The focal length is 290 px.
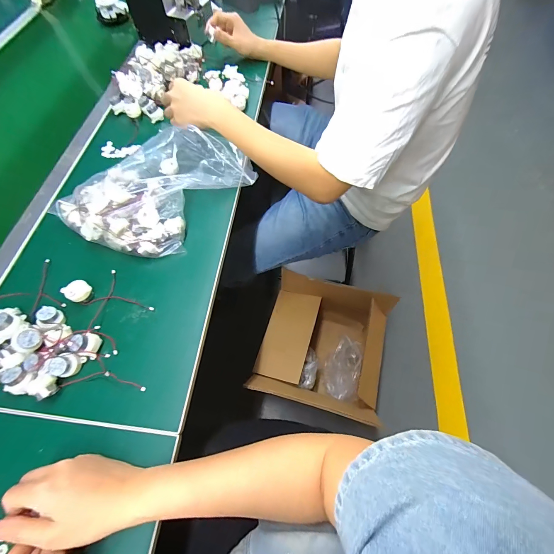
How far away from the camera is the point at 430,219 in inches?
53.37

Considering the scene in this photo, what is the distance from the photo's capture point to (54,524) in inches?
10.83

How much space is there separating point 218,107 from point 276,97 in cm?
119.1

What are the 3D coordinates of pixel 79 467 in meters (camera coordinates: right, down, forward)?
(-0.201, 0.194, 0.293)

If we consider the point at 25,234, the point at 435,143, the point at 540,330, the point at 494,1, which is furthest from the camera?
the point at 540,330

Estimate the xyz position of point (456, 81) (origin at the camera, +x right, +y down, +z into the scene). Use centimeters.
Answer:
(27.7, -30.2, 44.4)

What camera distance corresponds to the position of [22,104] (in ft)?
2.52

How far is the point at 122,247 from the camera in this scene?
47.2 cm

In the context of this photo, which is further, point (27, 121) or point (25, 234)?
point (27, 121)

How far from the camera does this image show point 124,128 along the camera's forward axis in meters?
0.68

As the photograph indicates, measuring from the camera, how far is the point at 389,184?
665mm

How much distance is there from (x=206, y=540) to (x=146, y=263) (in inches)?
16.81

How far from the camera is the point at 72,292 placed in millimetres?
428

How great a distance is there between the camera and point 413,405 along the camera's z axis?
3.326 ft

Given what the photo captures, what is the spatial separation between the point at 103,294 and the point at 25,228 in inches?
8.29

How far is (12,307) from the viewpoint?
1.411 feet

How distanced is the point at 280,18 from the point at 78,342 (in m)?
1.02

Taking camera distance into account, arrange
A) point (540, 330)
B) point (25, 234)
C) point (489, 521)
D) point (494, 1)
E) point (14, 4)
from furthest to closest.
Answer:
1. point (540, 330)
2. point (14, 4)
3. point (25, 234)
4. point (494, 1)
5. point (489, 521)

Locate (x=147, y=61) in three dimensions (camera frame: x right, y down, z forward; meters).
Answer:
(-0.304, -0.507, 0.675)

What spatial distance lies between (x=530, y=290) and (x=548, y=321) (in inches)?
6.68

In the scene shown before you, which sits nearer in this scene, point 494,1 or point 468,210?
point 494,1

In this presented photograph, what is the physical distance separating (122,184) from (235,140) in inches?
8.78

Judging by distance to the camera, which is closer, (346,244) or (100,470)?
(100,470)
